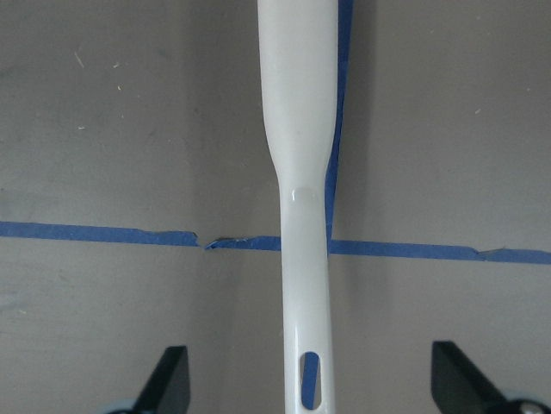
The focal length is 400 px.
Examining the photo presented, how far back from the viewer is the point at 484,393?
11.0 cm

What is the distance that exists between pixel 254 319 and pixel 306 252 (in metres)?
0.103

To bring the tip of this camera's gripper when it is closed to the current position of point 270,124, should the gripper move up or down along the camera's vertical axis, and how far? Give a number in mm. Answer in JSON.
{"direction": "up", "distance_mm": 100}

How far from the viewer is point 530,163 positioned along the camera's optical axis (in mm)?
266

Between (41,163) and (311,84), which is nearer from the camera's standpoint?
(311,84)

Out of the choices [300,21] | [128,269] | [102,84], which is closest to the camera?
[300,21]

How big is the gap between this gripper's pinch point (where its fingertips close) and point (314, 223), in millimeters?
64

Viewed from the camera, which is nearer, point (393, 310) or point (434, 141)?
point (434, 141)

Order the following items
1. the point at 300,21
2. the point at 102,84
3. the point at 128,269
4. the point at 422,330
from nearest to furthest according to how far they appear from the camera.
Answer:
the point at 300,21 → the point at 102,84 → the point at 128,269 → the point at 422,330

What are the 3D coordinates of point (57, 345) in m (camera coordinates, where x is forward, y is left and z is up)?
(0.271, 0.150, -0.093)

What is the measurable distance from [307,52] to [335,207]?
10.5cm

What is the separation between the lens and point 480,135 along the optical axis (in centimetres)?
26.0

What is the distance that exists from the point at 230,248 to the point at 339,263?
0.075m

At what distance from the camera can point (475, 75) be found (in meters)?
0.252

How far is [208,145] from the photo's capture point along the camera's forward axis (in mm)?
251

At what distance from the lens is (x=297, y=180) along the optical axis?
20.0 cm

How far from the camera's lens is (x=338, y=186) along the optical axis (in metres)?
0.261

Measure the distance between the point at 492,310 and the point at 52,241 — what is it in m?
0.305

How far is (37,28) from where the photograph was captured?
0.232m

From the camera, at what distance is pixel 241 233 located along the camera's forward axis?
0.865 ft

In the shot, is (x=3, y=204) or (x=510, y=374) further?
(x=510, y=374)

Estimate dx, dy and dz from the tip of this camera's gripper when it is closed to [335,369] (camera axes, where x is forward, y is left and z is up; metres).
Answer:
(0.127, -0.030, -0.058)

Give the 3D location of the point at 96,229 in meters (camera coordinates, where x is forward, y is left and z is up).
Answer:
(0.257, 0.116, -0.014)

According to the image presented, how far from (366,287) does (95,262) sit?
0.182 metres

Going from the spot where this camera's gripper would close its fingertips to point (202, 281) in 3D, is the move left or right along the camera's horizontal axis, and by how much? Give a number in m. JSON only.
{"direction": "left", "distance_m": 0.062}

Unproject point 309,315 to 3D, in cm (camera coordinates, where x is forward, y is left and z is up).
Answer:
(19.1, -1.6, -5.1)

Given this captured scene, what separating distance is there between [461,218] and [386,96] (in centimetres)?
9.8
